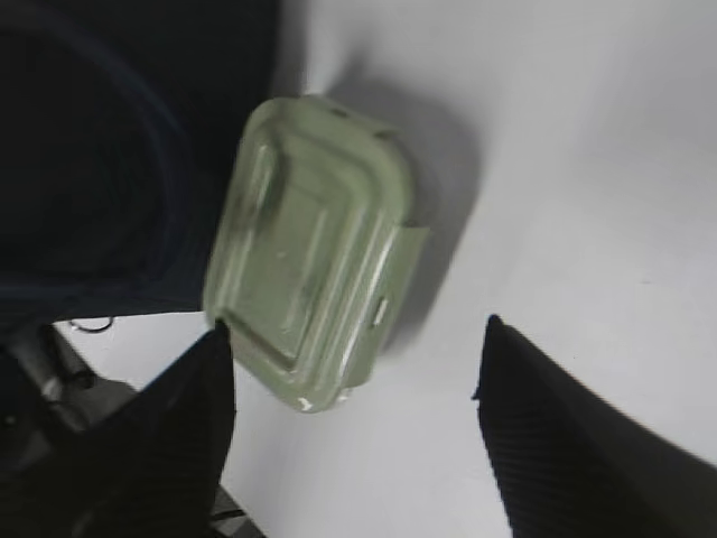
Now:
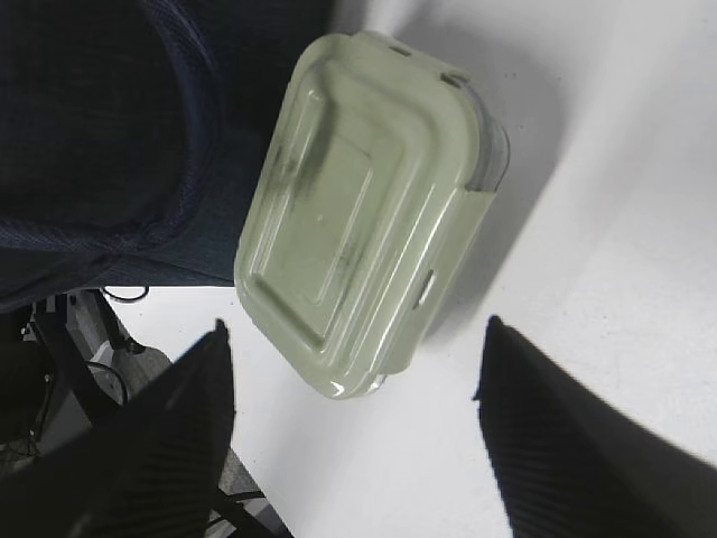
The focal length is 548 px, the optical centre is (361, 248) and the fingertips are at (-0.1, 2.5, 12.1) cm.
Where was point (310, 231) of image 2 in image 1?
[273, 266]
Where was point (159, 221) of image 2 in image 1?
[144, 266]
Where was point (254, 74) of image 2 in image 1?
[208, 129]
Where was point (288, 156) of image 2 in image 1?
[247, 202]
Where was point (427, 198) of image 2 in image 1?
[373, 235]
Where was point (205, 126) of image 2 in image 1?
[177, 182]
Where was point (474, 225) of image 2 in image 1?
[414, 256]
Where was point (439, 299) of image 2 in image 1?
[390, 320]
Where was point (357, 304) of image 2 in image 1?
[322, 328]
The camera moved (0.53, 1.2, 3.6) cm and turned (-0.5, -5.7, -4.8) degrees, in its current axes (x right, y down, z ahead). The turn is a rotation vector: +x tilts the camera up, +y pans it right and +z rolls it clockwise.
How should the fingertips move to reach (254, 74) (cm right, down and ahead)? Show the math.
In image 1: (208, 129)
Lens distortion: small
With the camera's turn undone = (208, 129) rotated by (0.5, 5.7, 4.8) degrees = (275, 117)
Disparity in y = 117 − 74 = 43 px
Pixels from centre = 117 − 248 = -131 px
Depth = (focal length × move down − pixels from centre × move ahead) / disparity = (548 × 1.2 − (-131) × 3.6) / 43 = (657.6 − (-471.6)) / 43 = 1129.2 / 43 = 26.3 cm
Right of the camera = (x − centre x) × depth / focal length = (254 − 361) × 26.3 / 548 = -5.1 cm
Down from the camera = (y − centre y) × depth / focal length = (74 − 248) × 26.3 / 548 = -8.4 cm
Offset = (right, down, depth) − fingertips = (-5.1, -8.4, 26.3) − (-0.1, 2.5, 12.1) = (-5.0, -10.9, 14.2) cm
Between the fingers? no
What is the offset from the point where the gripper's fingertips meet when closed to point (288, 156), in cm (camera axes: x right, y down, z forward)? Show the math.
In image 1: (247, 202)
Lens distortion: small
With the camera's turn undone = (247, 202) rotated by (0.5, 5.7, 4.8) degrees = (307, 191)
Disparity in y = 191 − 156 = 35 px
Pixels from centre = 191 − 248 = -57 px
Depth = (focal length × move down − pixels from centre × move ahead) / disparity = (548 × 1.2 − (-57) × 3.6) / 35 = (657.6 − (-205.2)) / 35 = 862.8 / 35 = 24.7 cm
Right of the camera = (x − centre x) × depth / focal length = (288 − 361) × 24.7 / 548 = -3.3 cm
Down from the camera = (y − centre y) × depth / focal length = (156 − 248) × 24.7 / 548 = -4.1 cm
Offset = (right, down, depth) − fingertips = (-3.3, -4.1, 24.7) − (-0.1, 2.5, 12.1) = (-3.2, -6.6, 12.6) cm
Between the fingers? no
